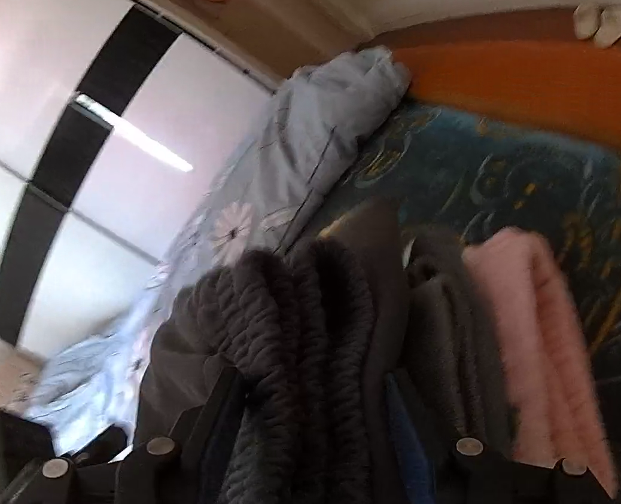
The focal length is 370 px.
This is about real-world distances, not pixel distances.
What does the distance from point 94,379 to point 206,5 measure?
2615 millimetres

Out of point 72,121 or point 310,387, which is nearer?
point 310,387

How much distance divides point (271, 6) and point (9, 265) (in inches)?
97.57

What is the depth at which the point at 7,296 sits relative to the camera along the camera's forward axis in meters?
1.454

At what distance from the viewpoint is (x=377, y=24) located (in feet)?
7.197

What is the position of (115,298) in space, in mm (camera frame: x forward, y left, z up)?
(1639, 975, -221)

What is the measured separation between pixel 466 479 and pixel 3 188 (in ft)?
6.465

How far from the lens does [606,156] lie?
0.229 m

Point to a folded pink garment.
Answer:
(547,336)

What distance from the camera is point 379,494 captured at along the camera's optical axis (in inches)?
3.72

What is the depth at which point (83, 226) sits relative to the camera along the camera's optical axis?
4.879 ft

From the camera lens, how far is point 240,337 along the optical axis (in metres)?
0.116

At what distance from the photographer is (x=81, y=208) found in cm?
145.8

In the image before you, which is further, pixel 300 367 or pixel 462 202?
pixel 462 202

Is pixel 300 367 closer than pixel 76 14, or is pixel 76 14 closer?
pixel 300 367

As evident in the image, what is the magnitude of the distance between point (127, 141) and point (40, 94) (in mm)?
512

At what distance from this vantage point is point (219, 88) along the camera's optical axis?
1.452 m

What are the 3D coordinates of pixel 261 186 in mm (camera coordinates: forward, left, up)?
(653, 89, 118)
